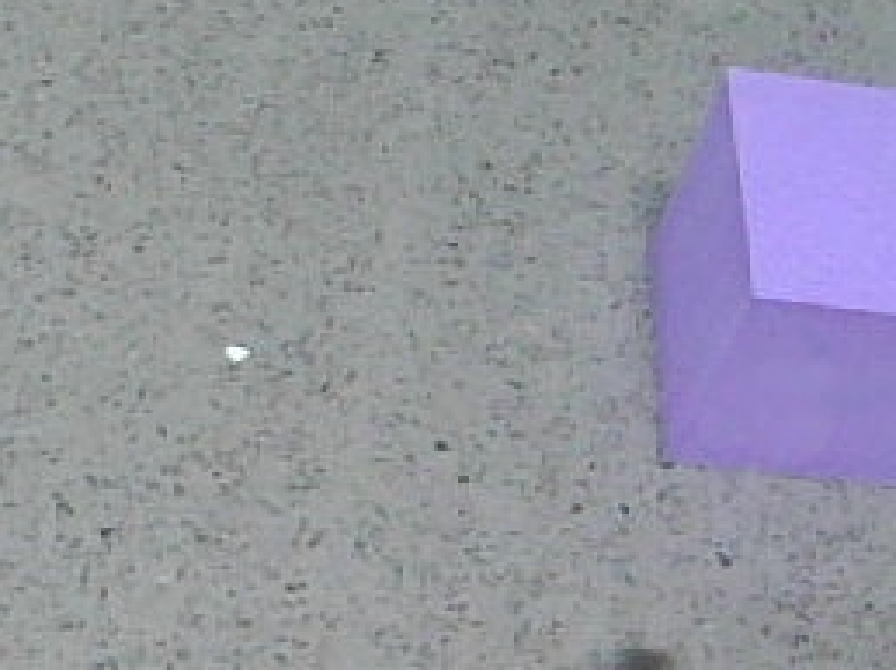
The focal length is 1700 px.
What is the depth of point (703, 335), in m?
0.352
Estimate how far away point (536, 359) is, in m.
0.381
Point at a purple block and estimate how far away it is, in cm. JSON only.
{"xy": [845, 265], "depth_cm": 33.0}
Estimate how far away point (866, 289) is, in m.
0.327
